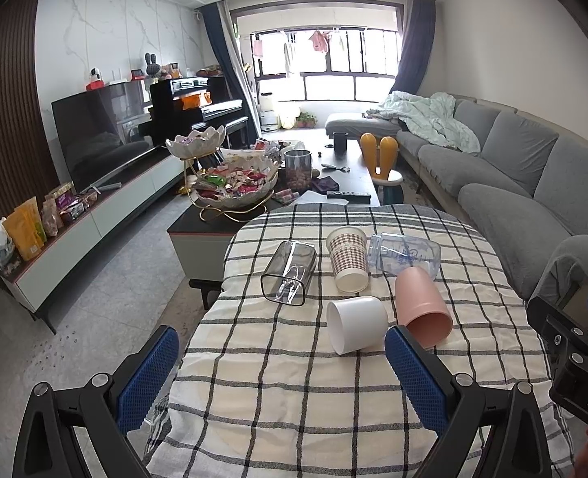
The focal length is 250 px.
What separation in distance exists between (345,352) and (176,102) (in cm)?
257.2

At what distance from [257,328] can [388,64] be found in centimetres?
504.2

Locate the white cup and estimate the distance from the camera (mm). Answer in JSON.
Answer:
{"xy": [356, 324], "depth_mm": 270}

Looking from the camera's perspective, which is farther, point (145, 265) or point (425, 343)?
point (145, 265)

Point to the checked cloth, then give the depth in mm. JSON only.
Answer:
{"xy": [284, 407], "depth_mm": 239}

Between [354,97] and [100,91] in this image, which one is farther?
[354,97]

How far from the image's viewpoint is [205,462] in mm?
175

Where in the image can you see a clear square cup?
(288, 277)

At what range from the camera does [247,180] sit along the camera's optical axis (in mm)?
779

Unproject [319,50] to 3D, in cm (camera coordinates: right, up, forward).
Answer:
(43.2, 290.9, 303.8)

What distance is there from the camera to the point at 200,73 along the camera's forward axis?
2.62m

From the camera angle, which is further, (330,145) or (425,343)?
(330,145)

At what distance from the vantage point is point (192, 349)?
1.006ft

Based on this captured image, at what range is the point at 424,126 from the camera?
1.86 meters

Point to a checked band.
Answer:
(348,265)

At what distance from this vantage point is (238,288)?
1.328 feet

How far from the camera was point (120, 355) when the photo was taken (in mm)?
774

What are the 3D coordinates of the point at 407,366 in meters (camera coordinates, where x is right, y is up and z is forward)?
(0.045, -0.049, 0.082)

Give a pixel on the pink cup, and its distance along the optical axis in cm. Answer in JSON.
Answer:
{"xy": [422, 308], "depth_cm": 26.3}

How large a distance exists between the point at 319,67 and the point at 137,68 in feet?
10.93

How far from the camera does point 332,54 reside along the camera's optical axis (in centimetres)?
362.8

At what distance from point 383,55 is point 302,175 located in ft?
14.39
